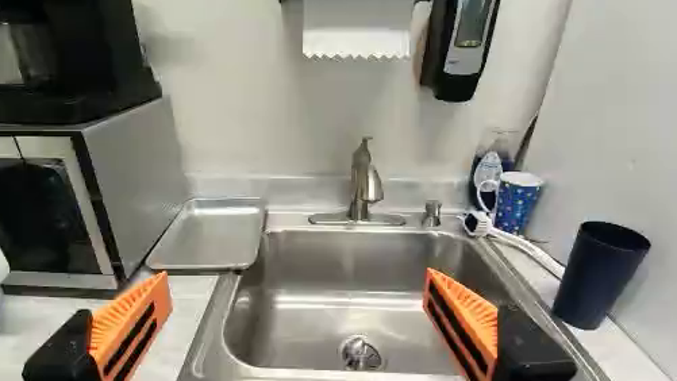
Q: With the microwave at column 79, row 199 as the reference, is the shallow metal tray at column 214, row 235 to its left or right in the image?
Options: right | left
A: right
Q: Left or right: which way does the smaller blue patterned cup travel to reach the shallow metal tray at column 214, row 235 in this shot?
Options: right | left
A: left
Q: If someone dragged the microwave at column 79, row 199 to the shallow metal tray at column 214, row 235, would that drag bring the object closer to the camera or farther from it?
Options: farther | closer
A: farther
